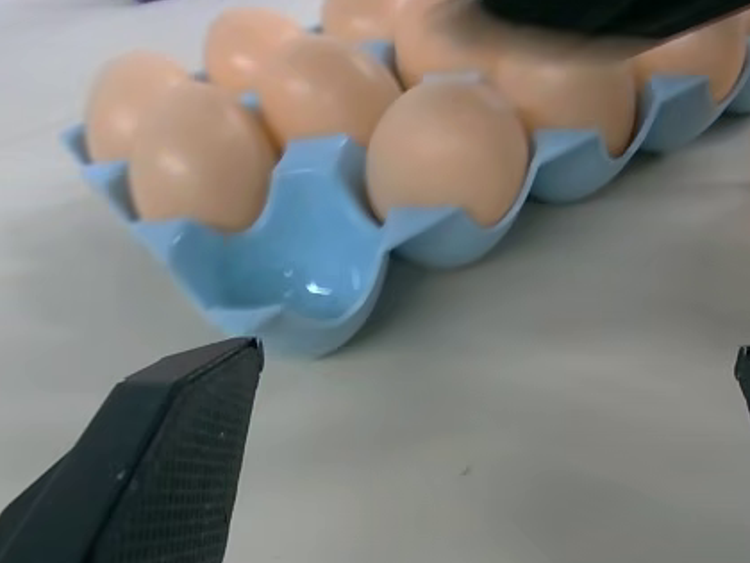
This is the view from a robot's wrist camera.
**Give me the width of the egg located at (x=449, y=147), please. Use centimetres. Return JSON.**
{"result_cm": 4.2}

**Give me the depth of the egg located at (x=449, y=147). Use centimetres. Return JSON.**
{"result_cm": 17.7}

